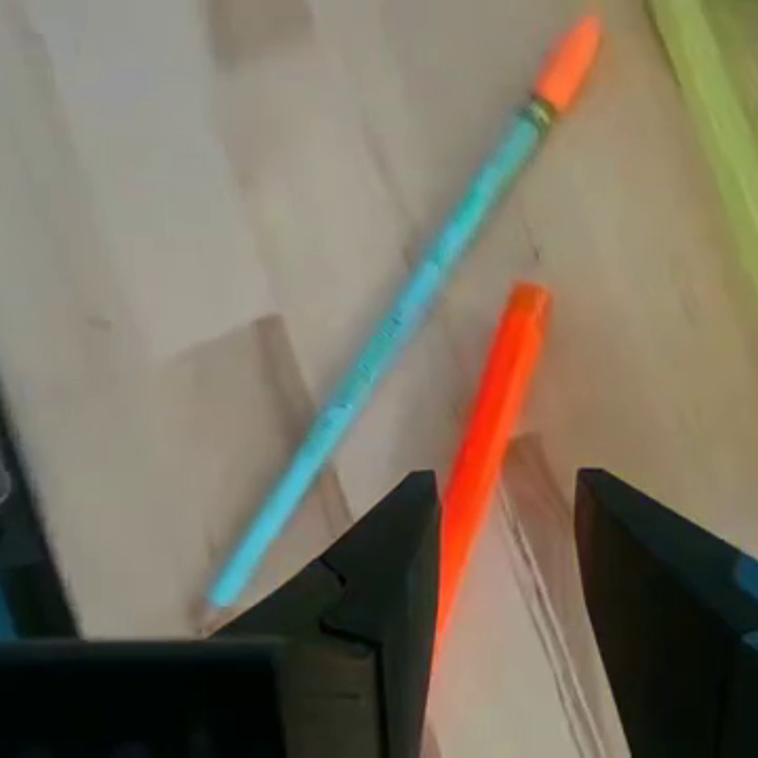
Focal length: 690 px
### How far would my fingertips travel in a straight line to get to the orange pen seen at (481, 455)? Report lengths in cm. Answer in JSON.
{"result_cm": 6.6}

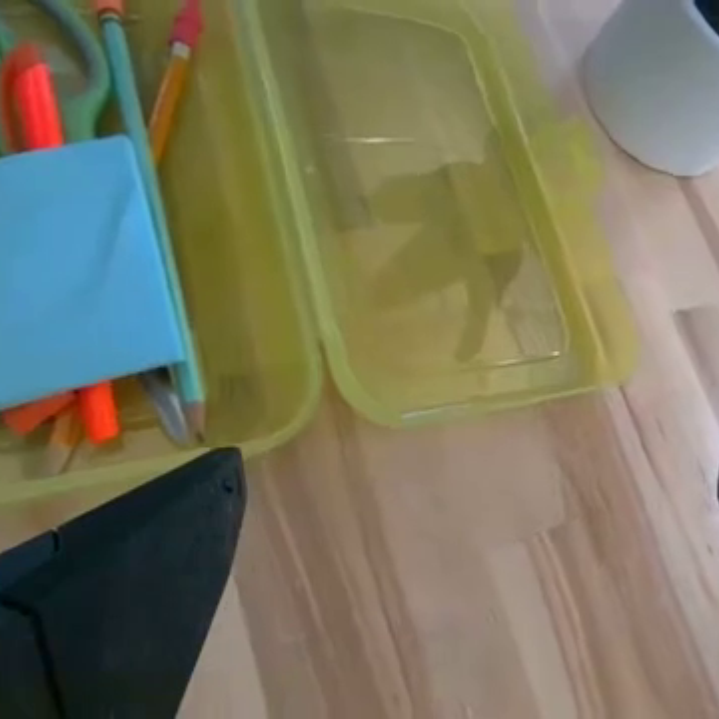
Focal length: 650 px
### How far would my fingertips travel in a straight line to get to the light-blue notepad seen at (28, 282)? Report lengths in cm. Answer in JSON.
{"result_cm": 15.4}

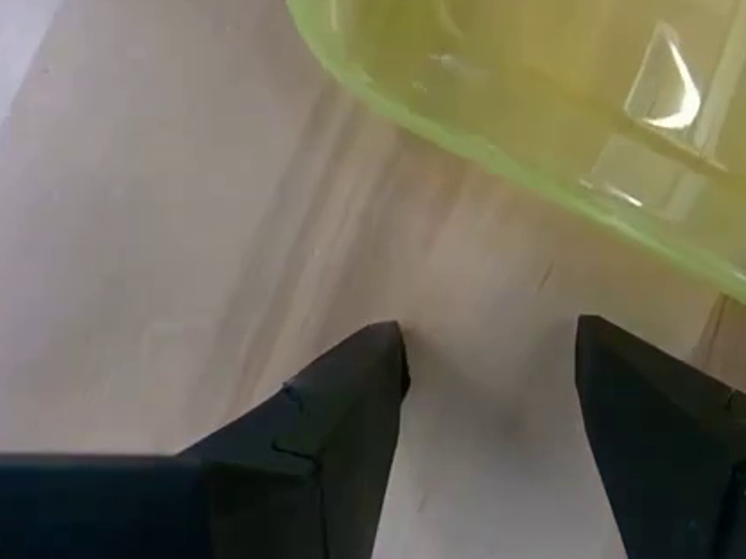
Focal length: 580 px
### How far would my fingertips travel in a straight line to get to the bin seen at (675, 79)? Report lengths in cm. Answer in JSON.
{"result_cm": 5.9}

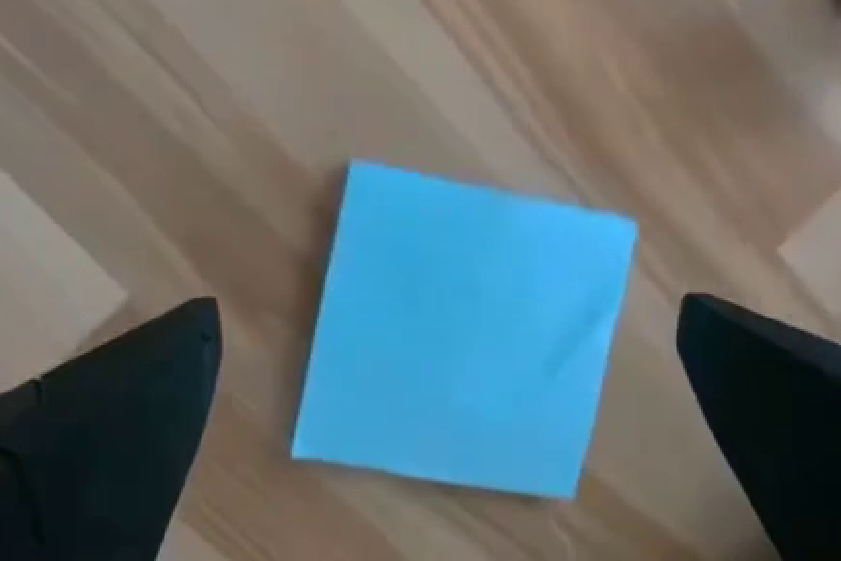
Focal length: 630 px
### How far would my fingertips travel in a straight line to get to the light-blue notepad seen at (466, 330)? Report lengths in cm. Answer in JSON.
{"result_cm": 5.6}

